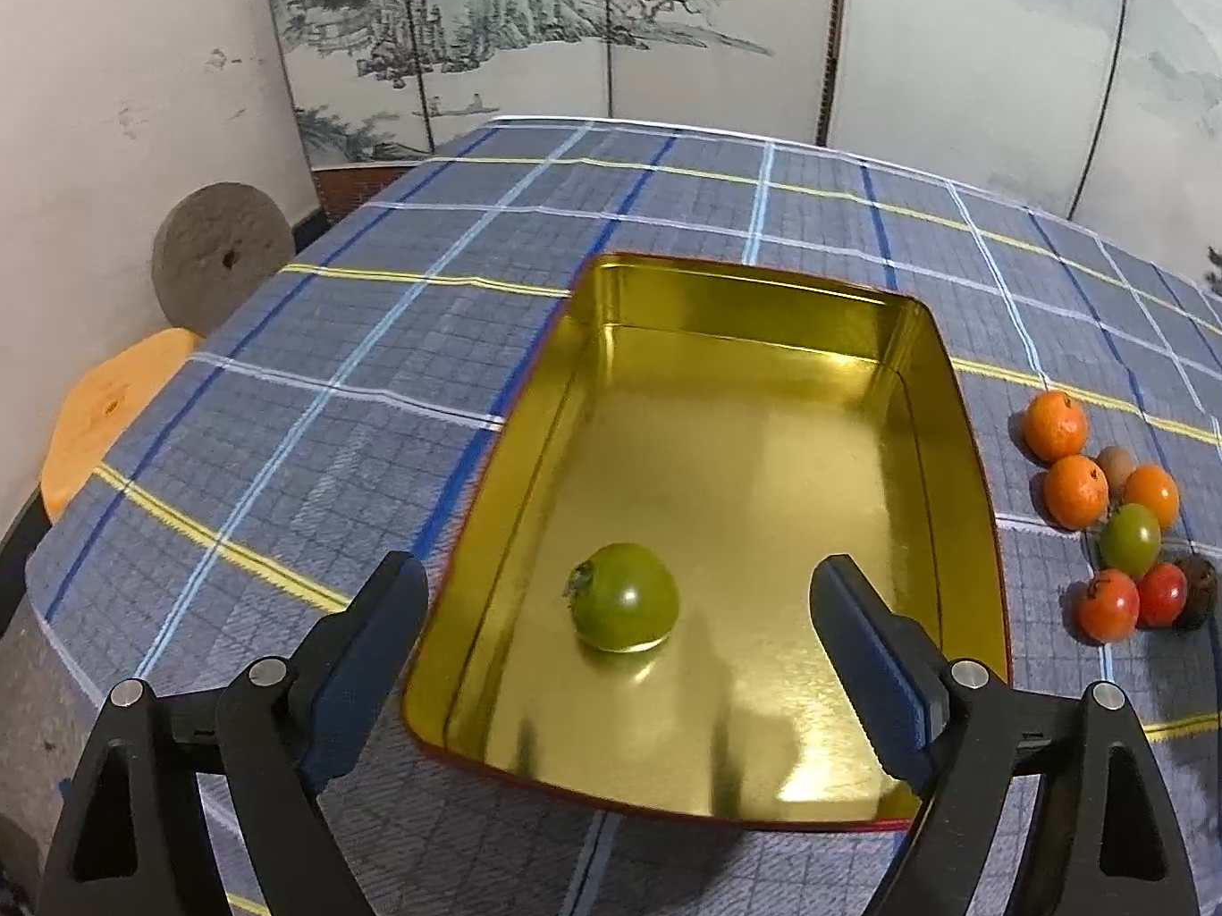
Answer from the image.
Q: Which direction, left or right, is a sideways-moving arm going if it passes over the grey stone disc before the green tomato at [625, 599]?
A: right
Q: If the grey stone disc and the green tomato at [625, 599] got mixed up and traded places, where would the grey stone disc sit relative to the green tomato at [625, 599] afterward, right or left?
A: right
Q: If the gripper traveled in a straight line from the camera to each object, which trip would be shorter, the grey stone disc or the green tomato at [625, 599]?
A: the green tomato
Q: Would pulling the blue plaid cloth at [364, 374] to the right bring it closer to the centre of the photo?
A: yes
